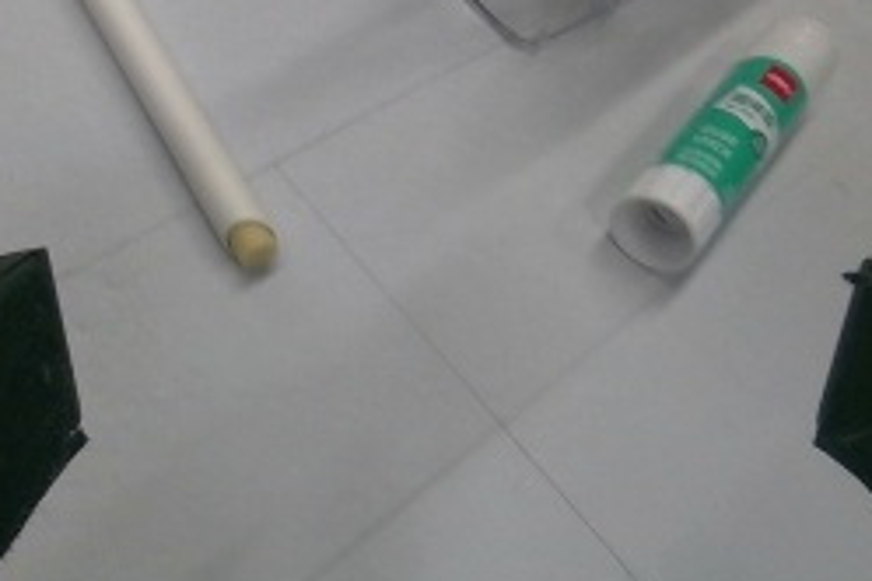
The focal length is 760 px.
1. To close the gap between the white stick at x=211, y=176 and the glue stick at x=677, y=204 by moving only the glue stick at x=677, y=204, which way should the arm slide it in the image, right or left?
left
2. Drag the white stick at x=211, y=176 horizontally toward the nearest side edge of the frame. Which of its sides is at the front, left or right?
left
